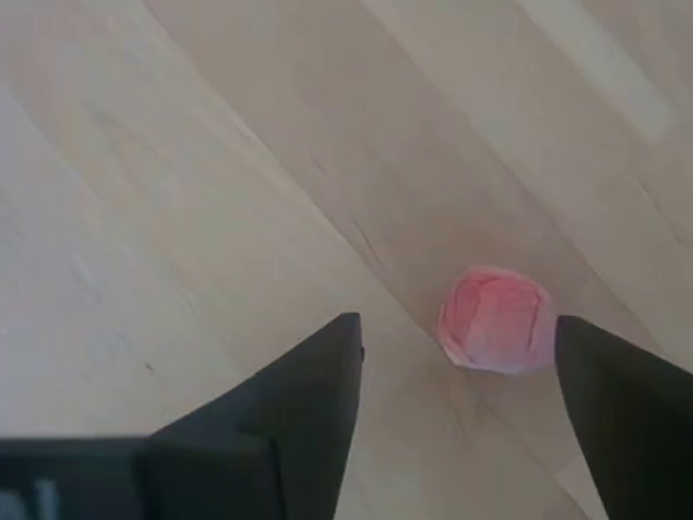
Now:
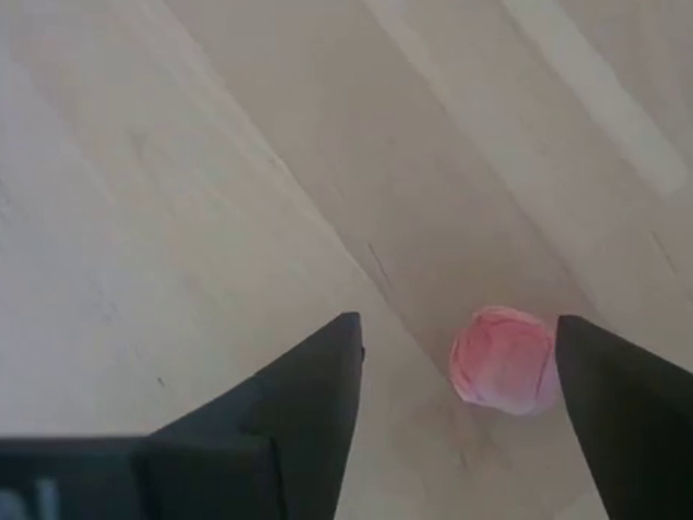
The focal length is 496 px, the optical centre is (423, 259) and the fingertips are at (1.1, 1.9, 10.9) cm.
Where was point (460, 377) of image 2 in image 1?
[450, 340]
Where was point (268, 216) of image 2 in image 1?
[251, 199]
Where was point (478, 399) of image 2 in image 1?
[470, 362]
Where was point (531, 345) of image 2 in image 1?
[520, 302]
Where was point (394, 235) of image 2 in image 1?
[378, 206]
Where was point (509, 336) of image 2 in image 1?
[497, 294]
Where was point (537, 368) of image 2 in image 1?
[527, 325]
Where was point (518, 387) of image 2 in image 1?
[509, 345]
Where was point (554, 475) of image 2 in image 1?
[551, 434]
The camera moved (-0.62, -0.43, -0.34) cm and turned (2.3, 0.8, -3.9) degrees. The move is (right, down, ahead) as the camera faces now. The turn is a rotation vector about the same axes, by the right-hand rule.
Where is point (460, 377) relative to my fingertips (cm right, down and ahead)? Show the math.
In image 1: (450, 340)
Lens distortion: small
Corrected for the turn = (450, 340) rotated by (-2.3, -0.8, 3.9) degrees = (437, 362)
Disparity in x = 437 - 460 = -23 px
Pixels from centre = 437 - 423 = 14 px
Depth = (focal length · move right - pixels from centre · move ahead) / disparity = (496 · (-0.62) - 14 · (-0.34)) / (-23) = (-307.52 - (-4.76)) / (-23) = -302.76 / (-23) = 13.2 cm
Right of the camera = (x - centre x) · depth / focal length = (460 - 423) · 13.2 / 496 = 1.0 cm
Down from the camera = (y - centre y) · depth / focal length = (377 - 259) · 13.2 / 496 = 3.1 cm
From the fingertips = (right, down, depth) - fingertips = (1.0, 3.1, 13.2) - (1.1, 1.9, 10.9) = (-0.1, 1.2, 2.3) cm
Would closing now pinch that exact spot? no
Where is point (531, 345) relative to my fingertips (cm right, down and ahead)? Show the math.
In image 1: (520, 302)
Lens distortion: small
Corrected for the turn = (520, 302) rotated by (-2.3, -0.8, 3.9) degrees = (509, 328)
Disparity in x = 509 - 531 = -22 px
Pixels from centre = 509 - 423 = 86 px
Depth = (focal length · move right - pixels from centre · move ahead) / disparity = (496 · (-0.62) - 86 · (-0.34)) / (-22) = (-307.52 - (-29.24)) / (-22) = -278.28 / (-22) = 12.6 cm
Right of the camera = (x - centre x) · depth / focal length = (531 - 423) · 12.6 / 496 = 2.7 cm
Down from the camera = (y - centre y) · depth / focal length = (345 - 259) · 12.6 / 496 = 2.2 cm
From the fingertips = (right, down, depth) - fingertips = (2.7, 2.2, 12.6) - (1.1, 1.9, 10.9) = (1.6, 0.3, 1.7) cm
Would closing now pinch that exact spot? no
